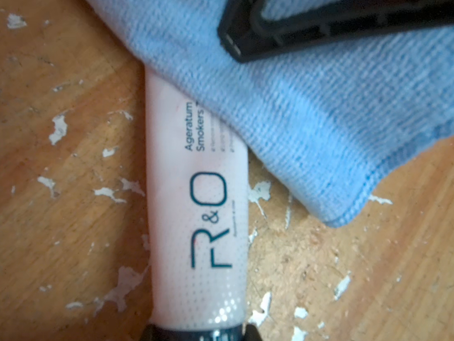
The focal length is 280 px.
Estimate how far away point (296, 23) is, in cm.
8.7
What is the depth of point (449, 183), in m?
0.158
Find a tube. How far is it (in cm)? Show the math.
Pixel: (196, 153)
Edges: (150, 239), (247, 238)
Apparent size = √((247 - 150)² + (239 - 238)²) = 97 px
Physical size ≈ 3.2 cm
Depth = focal length × physical size / apparent size = 280 × 3.2 / 97 = 9.2 cm
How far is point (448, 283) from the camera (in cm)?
14.6
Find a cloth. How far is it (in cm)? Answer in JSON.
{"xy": [335, 112], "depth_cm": 9.8}
